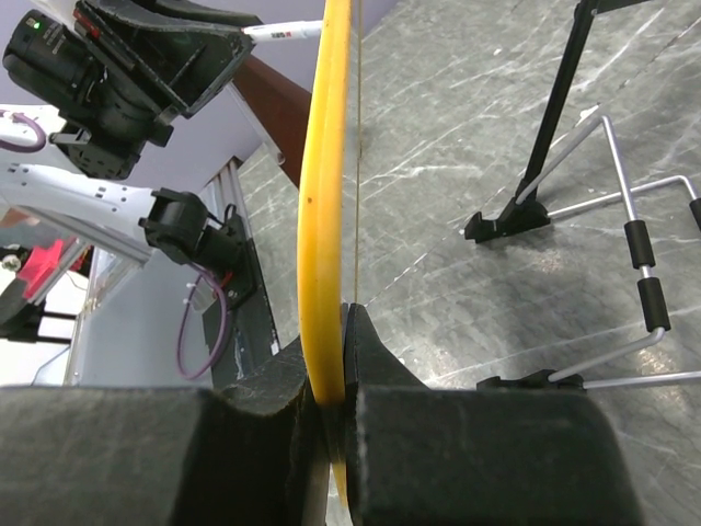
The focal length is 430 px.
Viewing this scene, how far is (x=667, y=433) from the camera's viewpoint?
264 millimetres

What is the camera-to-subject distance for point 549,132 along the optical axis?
358mm

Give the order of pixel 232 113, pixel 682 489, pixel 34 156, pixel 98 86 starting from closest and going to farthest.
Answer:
pixel 682 489 < pixel 98 86 < pixel 34 156 < pixel 232 113

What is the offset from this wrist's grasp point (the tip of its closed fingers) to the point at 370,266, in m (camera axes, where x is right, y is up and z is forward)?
(0.019, 0.011, 0.347)

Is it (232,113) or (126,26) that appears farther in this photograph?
(232,113)

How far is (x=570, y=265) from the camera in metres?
0.351

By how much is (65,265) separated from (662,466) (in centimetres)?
154.2

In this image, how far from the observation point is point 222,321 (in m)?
0.607

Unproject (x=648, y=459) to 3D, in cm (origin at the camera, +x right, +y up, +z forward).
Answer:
(17.9, -12.3, 26.3)

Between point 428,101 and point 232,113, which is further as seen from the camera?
point 232,113

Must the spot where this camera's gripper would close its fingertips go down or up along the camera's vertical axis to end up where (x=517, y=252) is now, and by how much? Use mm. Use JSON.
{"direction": "up", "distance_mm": 26}

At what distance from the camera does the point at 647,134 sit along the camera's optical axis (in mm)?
360

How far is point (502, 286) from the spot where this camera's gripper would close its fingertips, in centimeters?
26.6

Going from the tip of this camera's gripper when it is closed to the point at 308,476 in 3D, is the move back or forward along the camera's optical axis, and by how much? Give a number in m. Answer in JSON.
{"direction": "back", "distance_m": 0.081}

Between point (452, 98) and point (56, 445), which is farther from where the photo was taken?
point (452, 98)

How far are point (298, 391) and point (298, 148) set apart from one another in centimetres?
54.2

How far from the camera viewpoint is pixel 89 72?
1.171ft

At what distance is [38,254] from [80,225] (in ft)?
2.403

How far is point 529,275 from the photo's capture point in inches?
14.53

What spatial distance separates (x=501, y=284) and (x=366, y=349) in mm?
307

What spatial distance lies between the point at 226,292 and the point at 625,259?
1.712ft

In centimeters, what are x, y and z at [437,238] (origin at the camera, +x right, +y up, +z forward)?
(8.2, 2.3, 45.3)

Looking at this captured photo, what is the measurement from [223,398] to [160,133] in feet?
1.505

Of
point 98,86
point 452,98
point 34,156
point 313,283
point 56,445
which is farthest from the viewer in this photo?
point 452,98

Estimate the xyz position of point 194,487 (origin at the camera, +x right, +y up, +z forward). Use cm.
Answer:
(-1.2, -1.7, 3.2)

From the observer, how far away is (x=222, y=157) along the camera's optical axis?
0.895 metres

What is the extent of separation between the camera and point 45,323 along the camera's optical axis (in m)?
1.807
